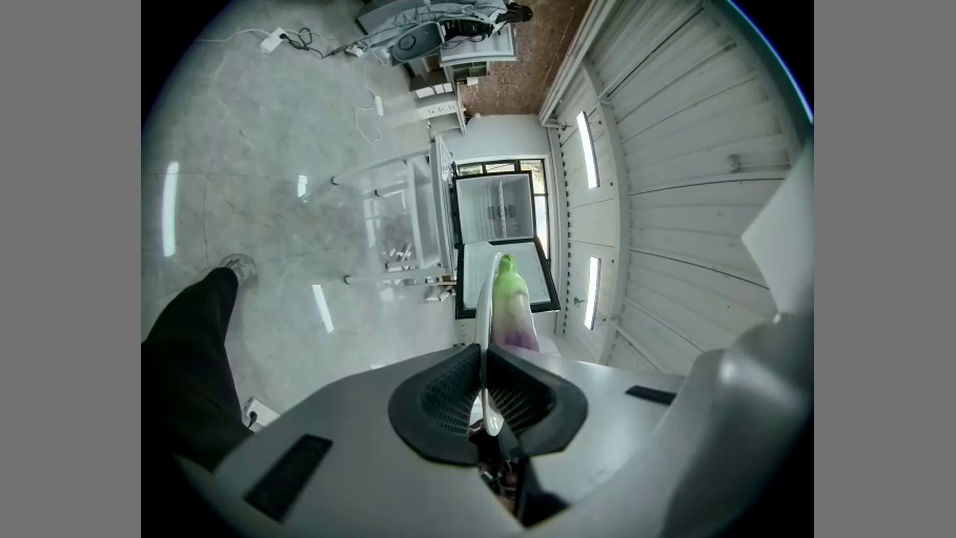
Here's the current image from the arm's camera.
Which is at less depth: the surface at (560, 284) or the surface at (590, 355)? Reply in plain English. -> I'd say the surface at (590, 355).
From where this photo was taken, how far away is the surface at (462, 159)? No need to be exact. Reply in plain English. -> Around 347 centimeters.
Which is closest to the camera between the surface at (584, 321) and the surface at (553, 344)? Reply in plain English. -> It's the surface at (584, 321).
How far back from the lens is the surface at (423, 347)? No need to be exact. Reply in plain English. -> Depth: 207 centimeters.
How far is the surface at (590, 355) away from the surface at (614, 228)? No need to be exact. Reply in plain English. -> 267 centimeters or so.
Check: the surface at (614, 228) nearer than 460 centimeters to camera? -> Yes.
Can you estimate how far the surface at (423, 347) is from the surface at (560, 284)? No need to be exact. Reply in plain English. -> Estimated: 368 centimeters.
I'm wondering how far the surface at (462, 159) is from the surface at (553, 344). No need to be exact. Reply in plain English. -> Close to 556 centimeters.
